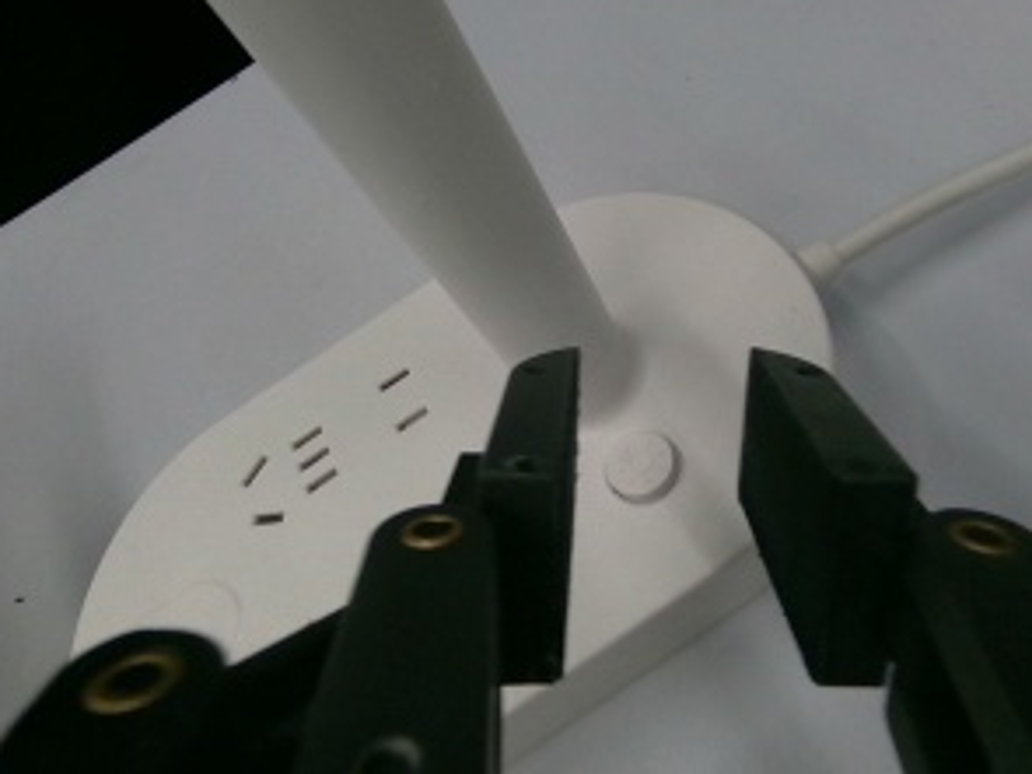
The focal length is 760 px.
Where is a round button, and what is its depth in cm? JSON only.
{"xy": [641, 464], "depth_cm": 14.5}
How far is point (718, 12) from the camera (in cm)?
25.8
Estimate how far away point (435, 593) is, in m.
0.06
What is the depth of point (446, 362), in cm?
17.5
